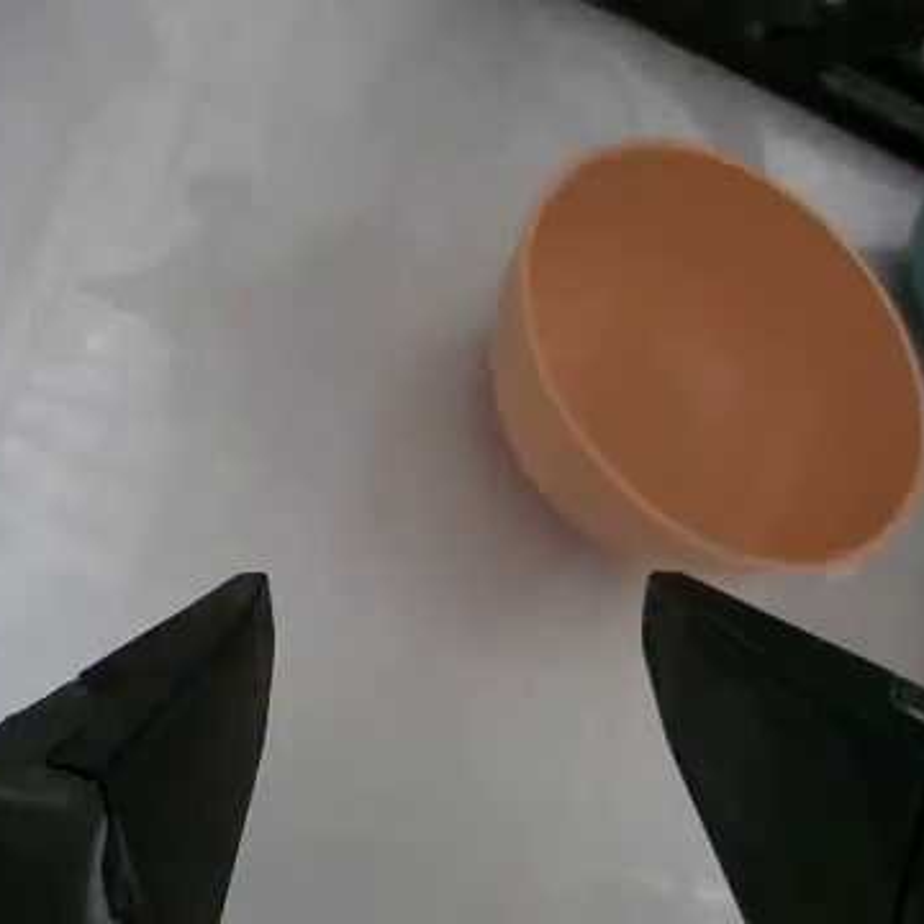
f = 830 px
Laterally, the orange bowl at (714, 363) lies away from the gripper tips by 11.4 centimetres to the right.
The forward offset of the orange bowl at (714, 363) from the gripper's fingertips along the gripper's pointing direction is 21.0 centimetres.
